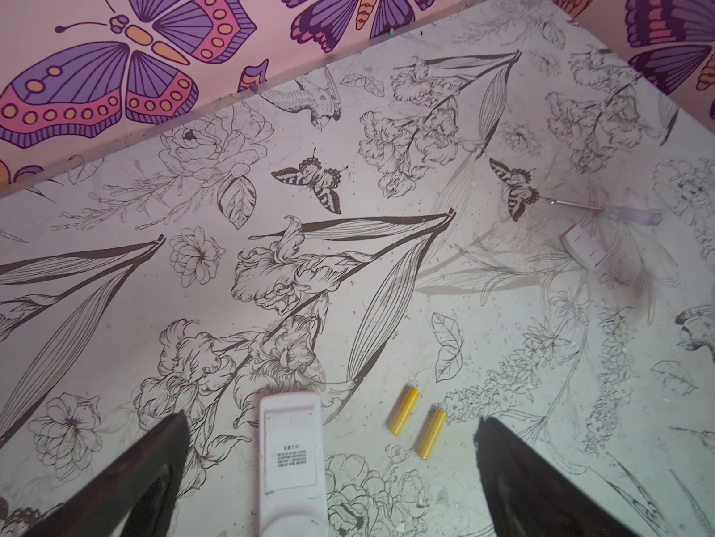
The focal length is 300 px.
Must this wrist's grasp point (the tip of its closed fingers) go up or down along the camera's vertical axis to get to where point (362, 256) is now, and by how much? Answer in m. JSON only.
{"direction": "up", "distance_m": 0.062}

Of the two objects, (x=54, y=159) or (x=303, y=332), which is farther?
(x=54, y=159)

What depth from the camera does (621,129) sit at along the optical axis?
49.3 centimetres

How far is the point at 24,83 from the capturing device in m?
0.266

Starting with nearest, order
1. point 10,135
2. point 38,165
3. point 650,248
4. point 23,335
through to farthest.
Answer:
point 23,335
point 10,135
point 38,165
point 650,248

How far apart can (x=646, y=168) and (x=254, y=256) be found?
561mm

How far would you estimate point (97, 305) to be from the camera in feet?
0.909

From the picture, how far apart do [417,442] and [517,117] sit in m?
0.440

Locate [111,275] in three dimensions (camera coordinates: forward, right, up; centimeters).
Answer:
(28.9, -25.5, -0.7)

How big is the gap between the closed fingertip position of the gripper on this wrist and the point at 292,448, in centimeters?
19.3

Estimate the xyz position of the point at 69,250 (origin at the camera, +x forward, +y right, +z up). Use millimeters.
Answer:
(289, -305, 17)

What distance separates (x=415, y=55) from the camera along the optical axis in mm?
480

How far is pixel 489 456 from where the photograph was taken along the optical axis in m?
0.093

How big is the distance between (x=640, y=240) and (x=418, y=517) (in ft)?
1.366

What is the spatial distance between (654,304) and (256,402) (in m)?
0.463

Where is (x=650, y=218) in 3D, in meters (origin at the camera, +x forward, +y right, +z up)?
(0.438, 0.384, 0.062)

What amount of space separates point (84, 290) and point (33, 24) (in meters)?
0.233

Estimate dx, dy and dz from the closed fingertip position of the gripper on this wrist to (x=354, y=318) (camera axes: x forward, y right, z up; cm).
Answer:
(22.6, 0.4, 0.0)

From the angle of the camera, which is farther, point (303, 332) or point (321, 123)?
point (321, 123)

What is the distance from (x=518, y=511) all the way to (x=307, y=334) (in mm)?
241

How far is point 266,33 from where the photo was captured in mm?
386

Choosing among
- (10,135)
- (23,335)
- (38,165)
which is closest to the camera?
(23,335)

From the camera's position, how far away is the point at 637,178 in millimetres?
462

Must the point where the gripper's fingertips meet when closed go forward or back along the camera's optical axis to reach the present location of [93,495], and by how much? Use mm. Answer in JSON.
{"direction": "back", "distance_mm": 34}

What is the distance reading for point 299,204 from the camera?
355 millimetres

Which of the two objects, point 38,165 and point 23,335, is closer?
point 23,335

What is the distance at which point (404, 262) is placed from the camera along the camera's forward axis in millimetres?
352
